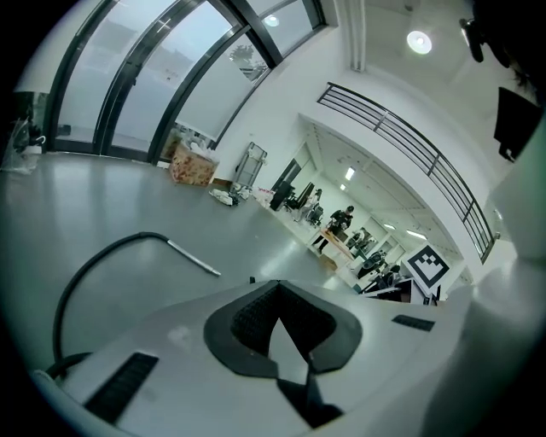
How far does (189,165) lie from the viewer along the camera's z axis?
1.550 metres

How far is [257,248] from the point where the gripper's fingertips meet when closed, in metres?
1.566

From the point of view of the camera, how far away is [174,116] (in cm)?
119.8

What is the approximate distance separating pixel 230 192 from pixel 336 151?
3558 millimetres

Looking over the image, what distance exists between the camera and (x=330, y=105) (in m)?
2.325

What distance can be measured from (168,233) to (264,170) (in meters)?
2.858

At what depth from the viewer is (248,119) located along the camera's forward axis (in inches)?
75.53

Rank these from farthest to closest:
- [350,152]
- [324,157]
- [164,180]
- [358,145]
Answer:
[324,157]
[350,152]
[358,145]
[164,180]

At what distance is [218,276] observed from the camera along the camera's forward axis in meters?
0.940

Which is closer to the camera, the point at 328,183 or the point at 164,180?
the point at 164,180

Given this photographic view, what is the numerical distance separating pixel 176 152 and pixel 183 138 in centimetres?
23.8

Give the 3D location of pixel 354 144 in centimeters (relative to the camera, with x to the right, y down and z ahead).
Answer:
(165.1, -156.5, 226.1)

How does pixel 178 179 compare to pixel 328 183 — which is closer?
pixel 178 179

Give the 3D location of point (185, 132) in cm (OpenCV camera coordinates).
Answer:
(-142.4, -136.1, 157.0)

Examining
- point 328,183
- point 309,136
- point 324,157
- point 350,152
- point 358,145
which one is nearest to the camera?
point 358,145

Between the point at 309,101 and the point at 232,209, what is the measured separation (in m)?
3.041

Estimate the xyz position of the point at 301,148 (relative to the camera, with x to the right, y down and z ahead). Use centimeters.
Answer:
(94.2, -257.9, 437.9)

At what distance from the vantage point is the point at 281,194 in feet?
14.620

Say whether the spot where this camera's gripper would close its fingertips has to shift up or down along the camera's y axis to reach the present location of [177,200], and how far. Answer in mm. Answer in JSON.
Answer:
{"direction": "up", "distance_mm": 273}

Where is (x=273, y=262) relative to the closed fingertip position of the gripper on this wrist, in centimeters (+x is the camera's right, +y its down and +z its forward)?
(-4.0, 50.2, 148.7)

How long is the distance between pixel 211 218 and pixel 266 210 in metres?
1.848

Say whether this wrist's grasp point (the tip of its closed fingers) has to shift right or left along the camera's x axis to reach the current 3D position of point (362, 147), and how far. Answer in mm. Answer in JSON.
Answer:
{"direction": "right", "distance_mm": 1727}

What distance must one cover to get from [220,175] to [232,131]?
2.823ft

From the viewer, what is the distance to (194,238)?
107.4cm

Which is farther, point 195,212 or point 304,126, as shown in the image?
point 304,126

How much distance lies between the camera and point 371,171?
9.993 feet

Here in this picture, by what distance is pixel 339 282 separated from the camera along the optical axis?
238.5cm
